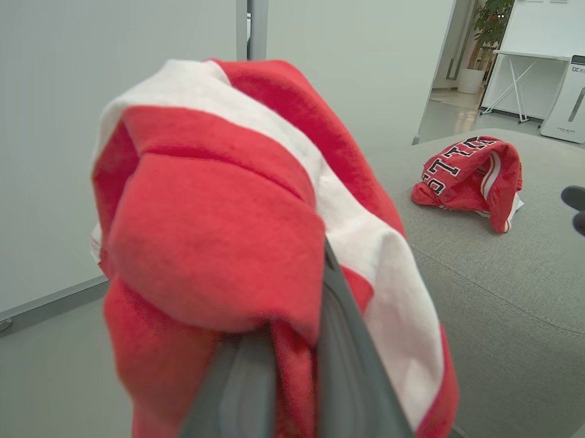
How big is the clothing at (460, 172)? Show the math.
Real size: about 13.0 cm
Endpoints: (427, 160), (516, 192)
Size in pixels = sqrt((516 - 427)^2 + (192 - 160)^2) = 95 px
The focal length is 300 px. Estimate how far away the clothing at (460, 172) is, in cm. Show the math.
Depth = focal length * real size / size in pixels = 300 * 13.0 / 95 = 41.1 cm
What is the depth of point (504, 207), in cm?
39.9
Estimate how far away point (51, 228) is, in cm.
55.0
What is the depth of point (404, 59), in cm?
105.6
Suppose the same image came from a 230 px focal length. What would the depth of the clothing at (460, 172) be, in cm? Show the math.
Depth = focal length * real size / size in pixels = 230 * 13.0 / 95 = 31.5 cm
